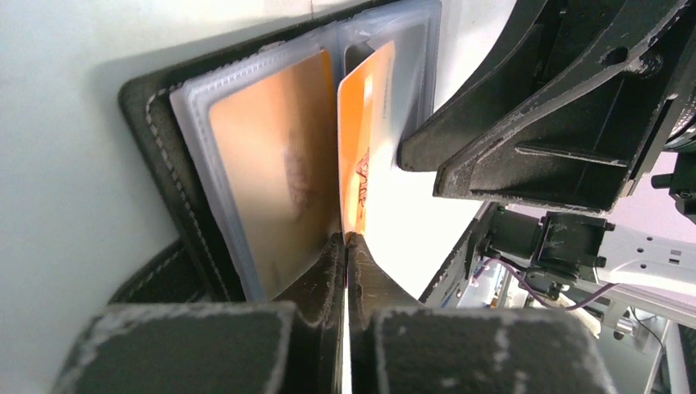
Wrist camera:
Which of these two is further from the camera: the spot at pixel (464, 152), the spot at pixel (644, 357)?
the spot at pixel (644, 357)
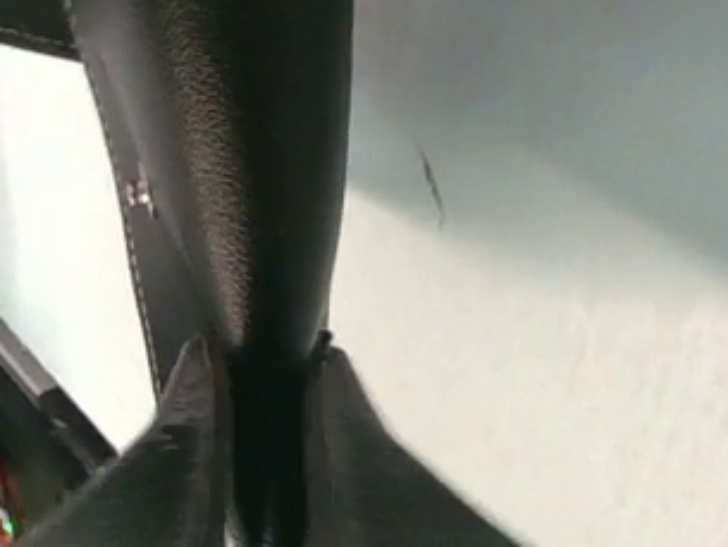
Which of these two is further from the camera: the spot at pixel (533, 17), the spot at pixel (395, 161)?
the spot at pixel (395, 161)
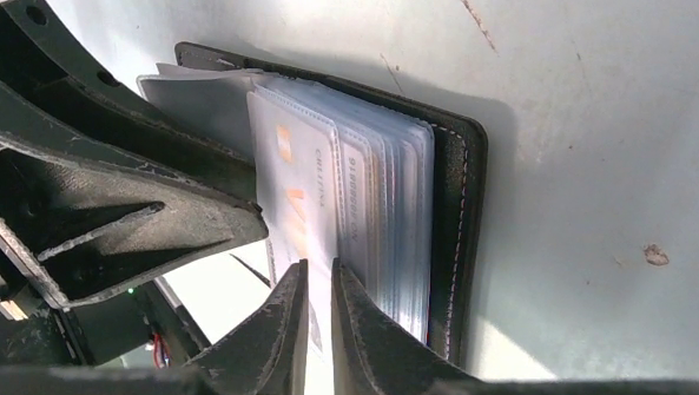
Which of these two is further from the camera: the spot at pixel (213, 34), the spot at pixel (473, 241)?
the spot at pixel (213, 34)
